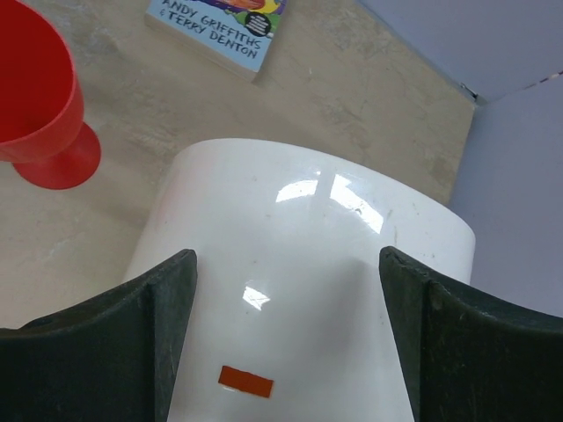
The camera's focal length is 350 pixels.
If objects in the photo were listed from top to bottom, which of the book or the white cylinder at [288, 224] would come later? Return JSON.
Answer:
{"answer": "the white cylinder"}
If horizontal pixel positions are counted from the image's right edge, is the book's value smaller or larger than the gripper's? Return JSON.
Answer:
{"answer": "larger"}
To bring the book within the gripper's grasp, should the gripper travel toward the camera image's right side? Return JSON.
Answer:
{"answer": "no"}
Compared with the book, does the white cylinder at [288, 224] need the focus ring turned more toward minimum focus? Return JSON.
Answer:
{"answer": "yes"}
